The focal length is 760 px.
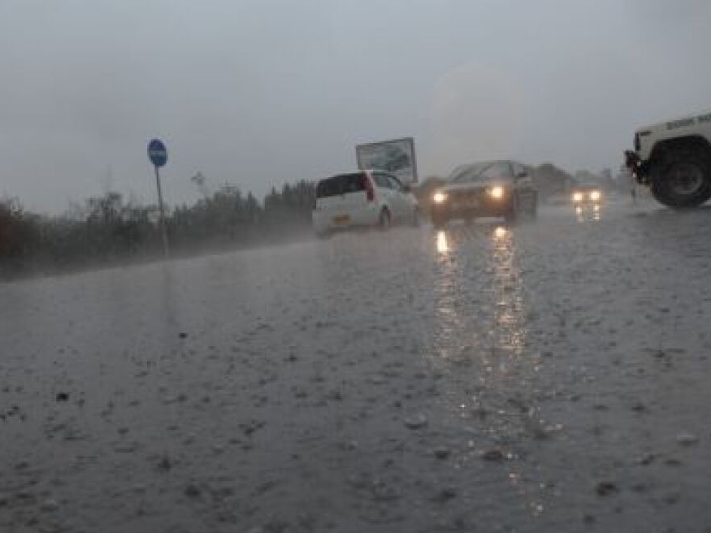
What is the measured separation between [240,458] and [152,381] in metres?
1.37

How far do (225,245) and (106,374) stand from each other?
62.5ft

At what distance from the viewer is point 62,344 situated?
5.18 m

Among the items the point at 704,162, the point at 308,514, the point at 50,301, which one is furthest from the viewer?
the point at 704,162

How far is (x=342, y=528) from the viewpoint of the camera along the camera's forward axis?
6.47 feet

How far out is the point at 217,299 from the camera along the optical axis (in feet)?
22.8

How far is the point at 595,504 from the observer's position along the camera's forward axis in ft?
6.52

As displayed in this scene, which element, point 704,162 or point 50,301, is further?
point 704,162

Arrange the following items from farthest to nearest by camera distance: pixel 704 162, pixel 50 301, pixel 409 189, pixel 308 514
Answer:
pixel 409 189, pixel 704 162, pixel 50 301, pixel 308 514

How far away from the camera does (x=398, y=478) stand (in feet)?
7.38

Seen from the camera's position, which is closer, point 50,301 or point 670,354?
point 670,354

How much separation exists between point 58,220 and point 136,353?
20661 mm

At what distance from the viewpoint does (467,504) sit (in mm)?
2042

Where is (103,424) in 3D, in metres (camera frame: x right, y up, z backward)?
(-1.03, -0.65, -3.04)

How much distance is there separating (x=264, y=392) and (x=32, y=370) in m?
1.85

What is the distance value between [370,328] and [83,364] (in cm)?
171

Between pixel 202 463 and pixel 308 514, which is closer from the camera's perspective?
pixel 308 514

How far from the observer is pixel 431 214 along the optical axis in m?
16.8

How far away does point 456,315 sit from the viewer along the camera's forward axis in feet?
15.5

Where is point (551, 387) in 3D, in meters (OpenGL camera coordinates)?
(0.76, -0.47, -2.97)

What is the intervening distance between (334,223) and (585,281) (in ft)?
43.1

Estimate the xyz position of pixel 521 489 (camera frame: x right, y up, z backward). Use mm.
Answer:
(455, -614, -2105)

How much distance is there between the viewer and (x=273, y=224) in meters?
27.0
